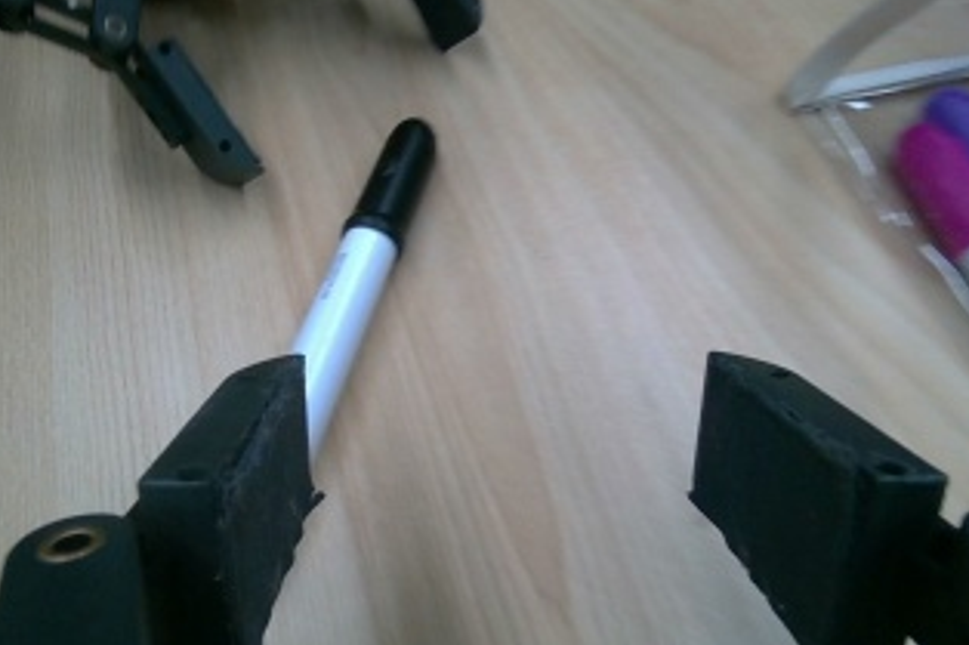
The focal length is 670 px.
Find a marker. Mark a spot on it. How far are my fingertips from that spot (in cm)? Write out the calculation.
Where the fingertips would meet: pixel (499, 403), depth ≈ 11.2 cm
Marker: pixel (325, 344), depth ≈ 15.6 cm
Ahead = object depth − fingertip depth = 15.6 − 11.2 = 4.4 cm
Right of the fingertips ≈ -3.7 cm
Down from the fingertips ≈ -1.1 cm
Total distance = √(ahead² + right² + down²) = √(4.4² + (-3.7)² + (-1.1)²) = 5.9 cm
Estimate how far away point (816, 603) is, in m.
0.075
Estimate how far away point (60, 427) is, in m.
0.159
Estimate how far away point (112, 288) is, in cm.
18.0
